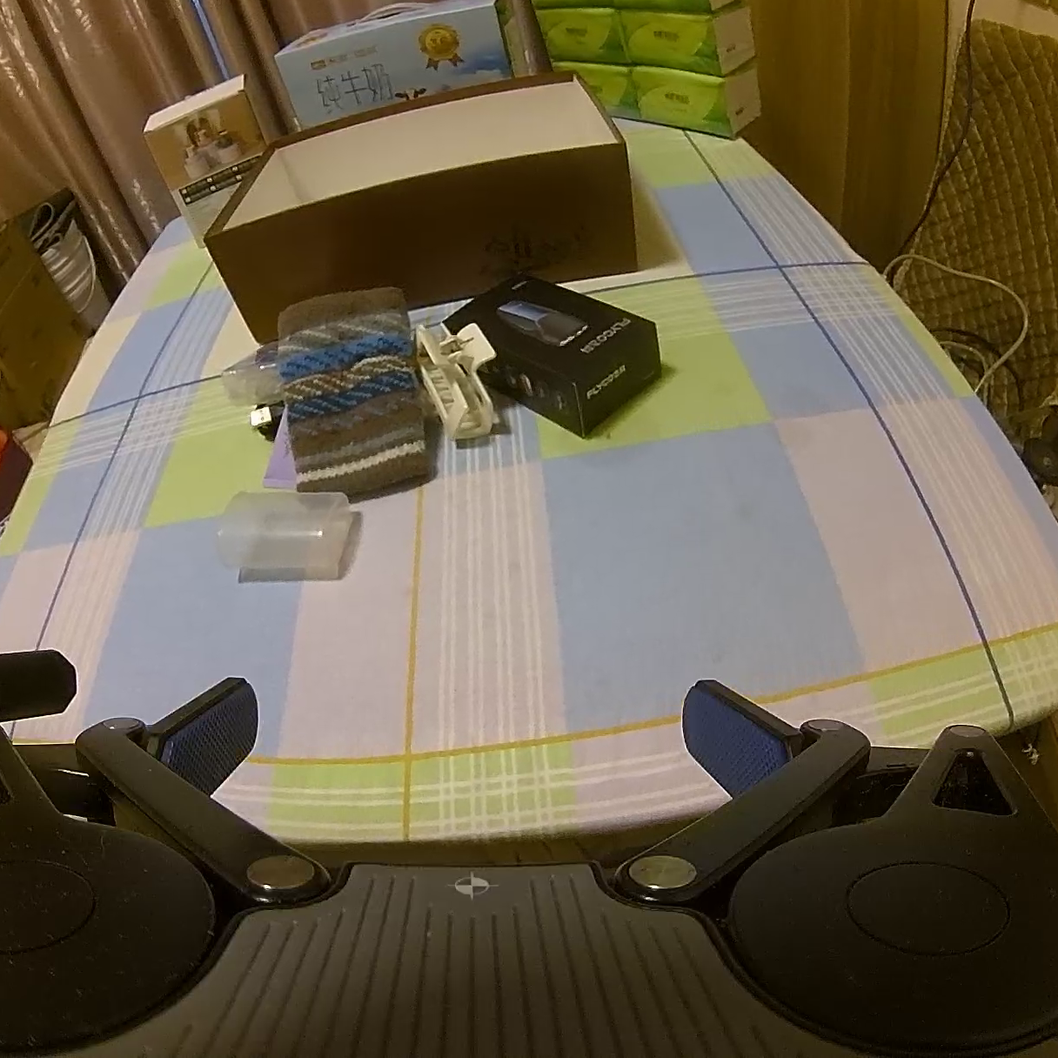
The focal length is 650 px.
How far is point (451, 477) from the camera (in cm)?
40.5
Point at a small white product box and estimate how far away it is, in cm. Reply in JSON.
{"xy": [204, 144], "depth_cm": 63.6}
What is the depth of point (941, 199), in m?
0.705
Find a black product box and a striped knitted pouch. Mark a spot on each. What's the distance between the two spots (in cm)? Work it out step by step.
Black product box: pixel (564, 354), depth ~ 38.5 cm
Striped knitted pouch: pixel (354, 387), depth ~ 41.4 cm
Offset across the image ~ 13.4 cm
Depth offset = 41.4 - 38.5 = 2.9 cm
Total distance = sqrt(offset across the image**2 + depth offset**2) = sqrt(13.4**2 + 2.9**2) = 13.7 cm
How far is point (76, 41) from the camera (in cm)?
107.7
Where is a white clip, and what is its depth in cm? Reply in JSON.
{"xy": [460, 385], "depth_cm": 41.3}
